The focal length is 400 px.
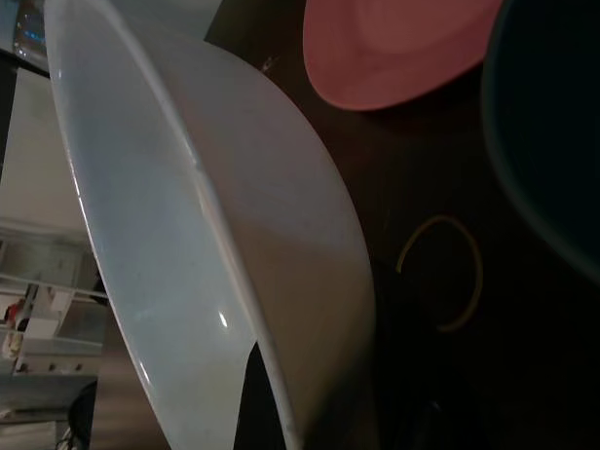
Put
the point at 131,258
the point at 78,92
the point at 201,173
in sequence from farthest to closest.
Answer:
the point at 131,258, the point at 78,92, the point at 201,173

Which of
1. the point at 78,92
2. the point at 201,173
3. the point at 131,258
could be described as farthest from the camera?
the point at 131,258

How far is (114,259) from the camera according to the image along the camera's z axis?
0.176m

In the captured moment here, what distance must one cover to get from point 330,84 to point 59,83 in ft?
0.457

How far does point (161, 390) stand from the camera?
0.172 metres

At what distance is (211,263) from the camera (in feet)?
0.603

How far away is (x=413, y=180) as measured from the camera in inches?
7.12

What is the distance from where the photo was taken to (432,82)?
0.515 feet

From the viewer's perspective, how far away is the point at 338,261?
0.063 meters

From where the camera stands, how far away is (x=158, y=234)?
0.177 m

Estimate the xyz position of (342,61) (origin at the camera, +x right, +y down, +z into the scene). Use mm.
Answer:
(24, -91, 222)

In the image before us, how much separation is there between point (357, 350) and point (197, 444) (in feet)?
0.416

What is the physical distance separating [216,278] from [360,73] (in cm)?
12.7

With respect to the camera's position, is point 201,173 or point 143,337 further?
point 143,337

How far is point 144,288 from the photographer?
7.06 inches

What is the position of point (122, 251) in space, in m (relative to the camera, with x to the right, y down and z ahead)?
(-0.079, 0.012, 0.176)

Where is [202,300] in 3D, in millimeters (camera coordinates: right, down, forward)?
(-45, 35, 182)

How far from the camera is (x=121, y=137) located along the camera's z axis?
149mm

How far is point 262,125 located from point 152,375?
0.486ft

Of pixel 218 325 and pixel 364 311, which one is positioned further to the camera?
pixel 218 325

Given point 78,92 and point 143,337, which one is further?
point 143,337

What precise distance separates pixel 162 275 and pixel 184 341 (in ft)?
0.103
